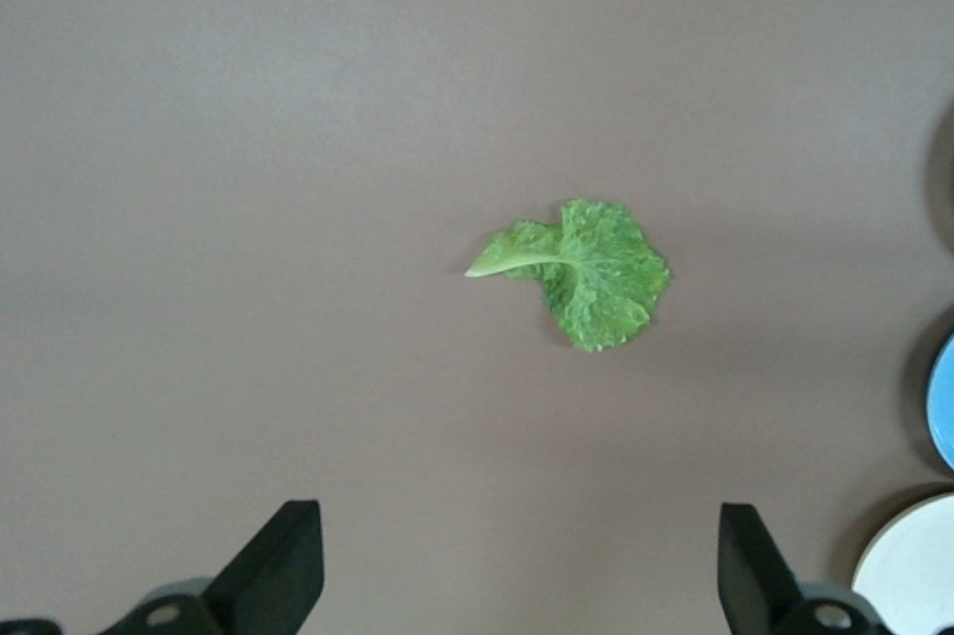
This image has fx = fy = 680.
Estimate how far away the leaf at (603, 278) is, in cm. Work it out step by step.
True span ≈ 14.3 cm
Endpoints: (517, 221), (652, 311)
Apparent span = √((652 - 517)² + (311 - 221)²) = 162 px
Distance from the camera = focal length · true span / apparent span = 680 · 14.3 / 162 = 60.0 cm
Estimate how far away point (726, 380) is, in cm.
63.0
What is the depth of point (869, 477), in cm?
65.4
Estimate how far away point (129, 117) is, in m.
0.567
